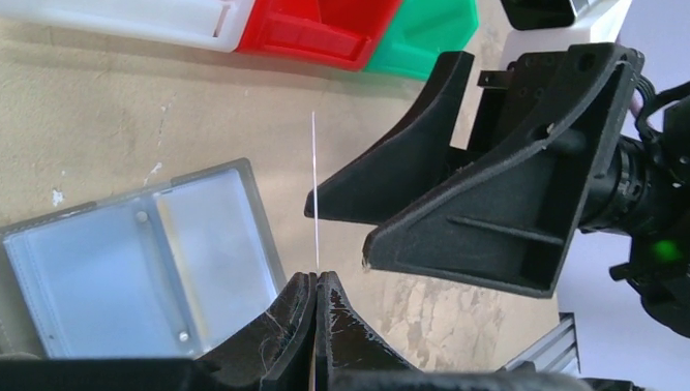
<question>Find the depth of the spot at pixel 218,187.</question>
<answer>Maybe 0.272 m.</answer>
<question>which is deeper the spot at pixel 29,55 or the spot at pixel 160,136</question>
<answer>It's the spot at pixel 160,136.</answer>
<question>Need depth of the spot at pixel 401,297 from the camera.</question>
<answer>0.414 m or so.</answer>
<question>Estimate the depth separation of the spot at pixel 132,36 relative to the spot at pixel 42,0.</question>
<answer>That's about 0.042 m.</answer>
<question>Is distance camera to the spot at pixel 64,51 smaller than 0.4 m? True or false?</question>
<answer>true</answer>
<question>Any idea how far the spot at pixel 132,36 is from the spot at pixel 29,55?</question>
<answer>Straight line: 0.049 m.</answer>
